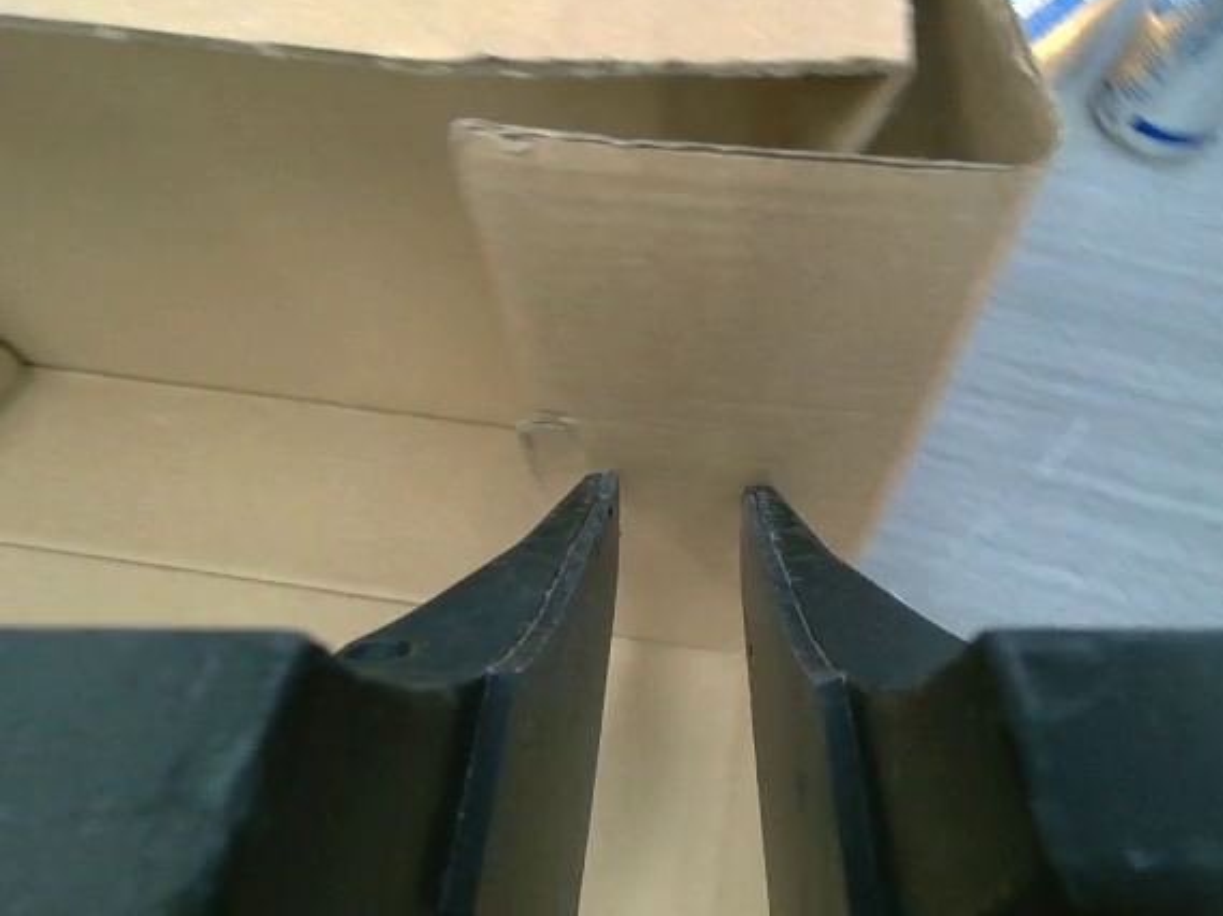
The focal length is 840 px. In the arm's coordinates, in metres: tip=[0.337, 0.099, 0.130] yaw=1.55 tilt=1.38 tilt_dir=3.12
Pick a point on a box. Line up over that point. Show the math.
Box: pixel (562, 151)
Going straight down, the gripper lands at: (670, 565)
Gap right in the image ≈ -0.015 m
Gap up in the image ≈ 0.013 m
Image right, in the arm's axes = (cos(yaw), sin(yaw)) = (cos(1.55), sin(1.55)) = (0.021, 1.000)
Image up, in the arm's axes = (-sin(yaw), cos(yaw)) = (-1.000, 0.021)
Move = gap right · image right + gap up · image up = -0.015 · (0.021, 1.000) + 0.013 · (-1.000, 0.021) = (-0.013, -0.015) m
Goal = tip + move = (0.337, 0.099) + (-0.013, -0.015) = (0.324, 0.084) m
Distance to move = √((-0.013)² + (-0.015)²) = 0.01985 m
Lined up to begin with (within 0.02 m)? 0.01985 < 0.02, so yes
